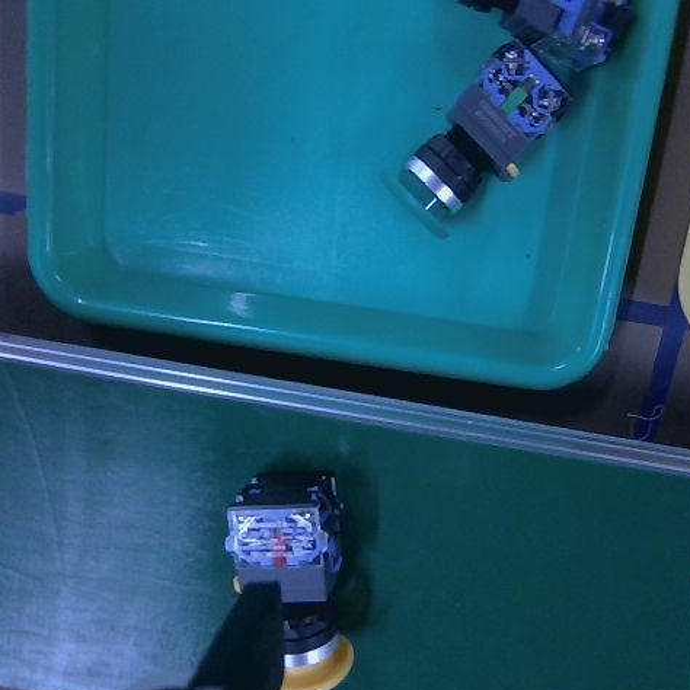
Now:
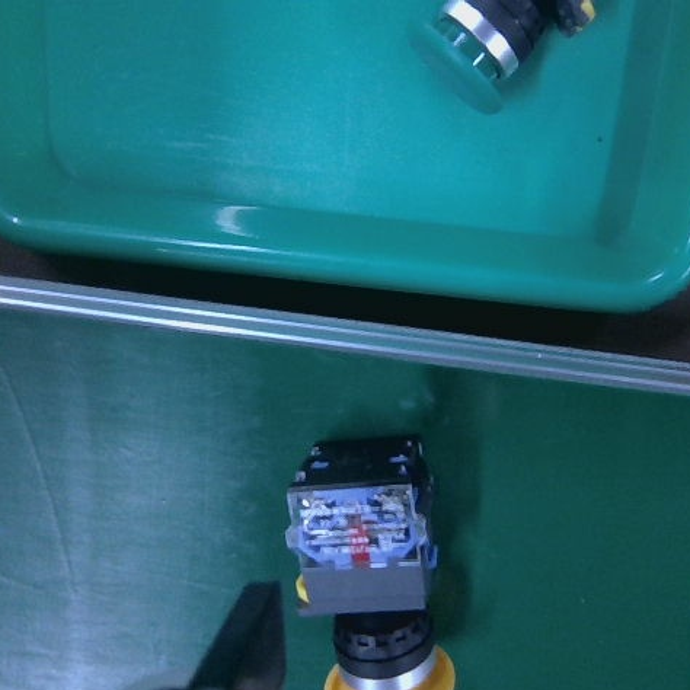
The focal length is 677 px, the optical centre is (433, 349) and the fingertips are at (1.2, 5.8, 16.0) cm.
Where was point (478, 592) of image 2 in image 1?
[377, 594]
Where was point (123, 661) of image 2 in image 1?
[99, 641]
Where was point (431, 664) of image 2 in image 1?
[334, 646]
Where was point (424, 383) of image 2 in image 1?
[341, 434]
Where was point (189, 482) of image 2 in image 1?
[158, 501]
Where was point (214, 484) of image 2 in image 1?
[177, 503]
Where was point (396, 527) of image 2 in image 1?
[306, 539]
